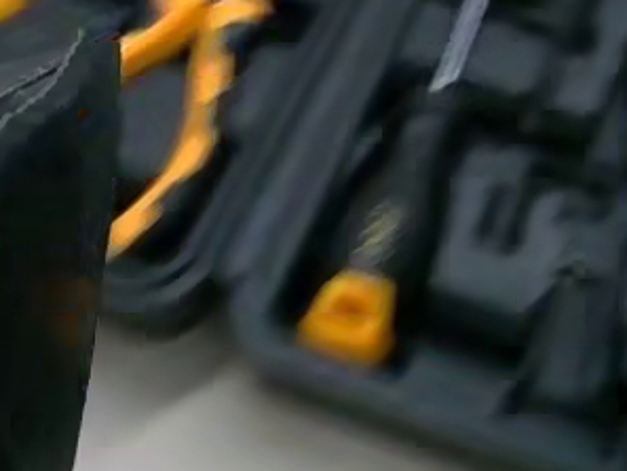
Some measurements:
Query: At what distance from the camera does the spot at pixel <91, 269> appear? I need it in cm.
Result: ~8.6 cm
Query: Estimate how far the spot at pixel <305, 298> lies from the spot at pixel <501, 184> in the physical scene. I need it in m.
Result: ~0.064 m
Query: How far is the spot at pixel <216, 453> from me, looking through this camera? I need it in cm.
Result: ~20.8 cm
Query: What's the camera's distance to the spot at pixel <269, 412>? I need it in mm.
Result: ~212 mm
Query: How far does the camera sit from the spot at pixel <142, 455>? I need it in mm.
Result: ~209 mm
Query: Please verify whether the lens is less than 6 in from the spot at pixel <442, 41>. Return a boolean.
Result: false
